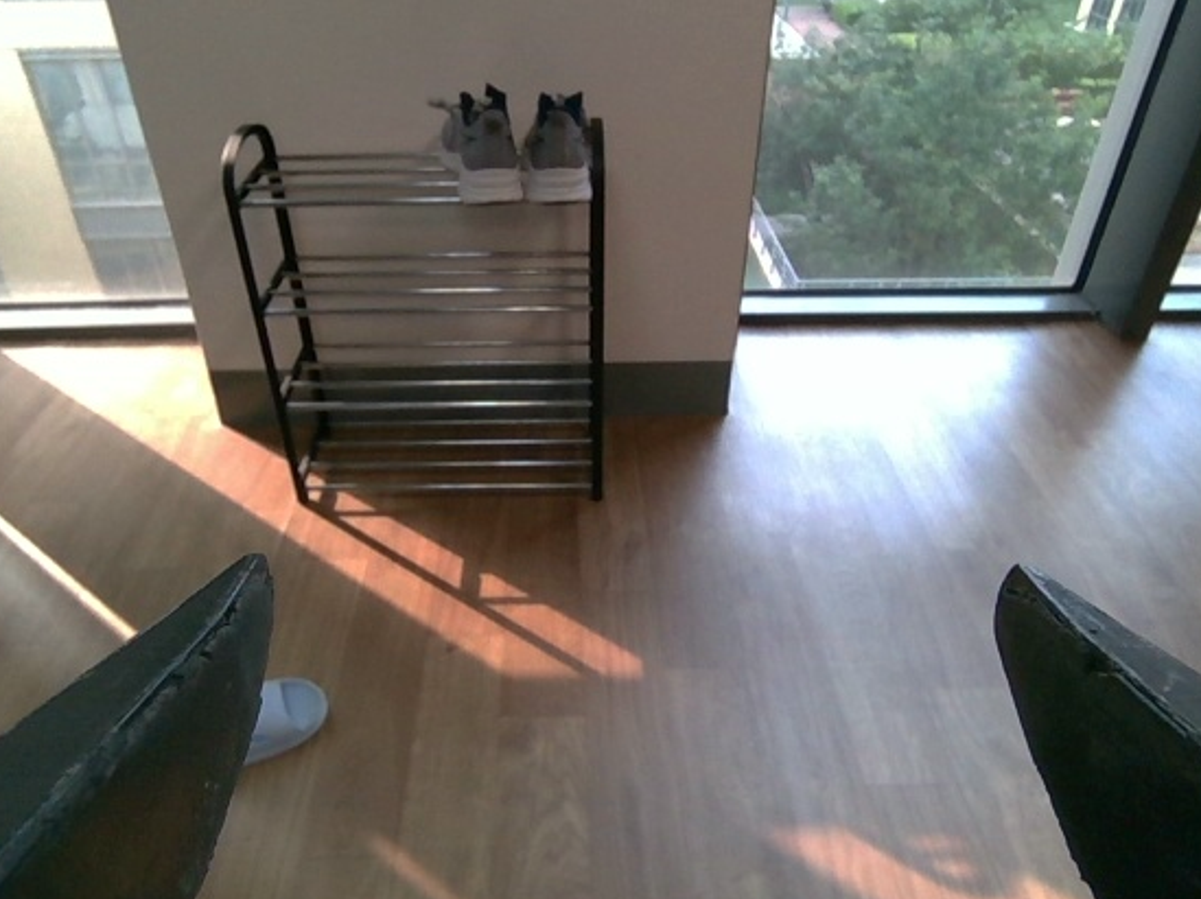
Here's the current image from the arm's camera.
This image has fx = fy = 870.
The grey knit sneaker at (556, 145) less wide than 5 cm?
no
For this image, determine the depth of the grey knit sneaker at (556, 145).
approx. 100.7 cm
